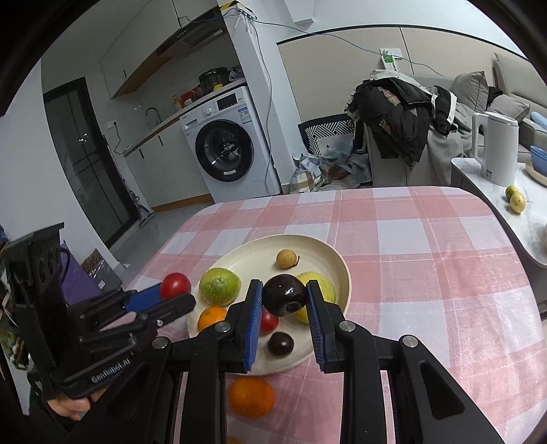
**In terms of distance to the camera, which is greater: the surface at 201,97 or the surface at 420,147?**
surface at 201,97

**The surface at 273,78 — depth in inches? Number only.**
43.7

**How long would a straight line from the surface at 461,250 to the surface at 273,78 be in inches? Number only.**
56.7

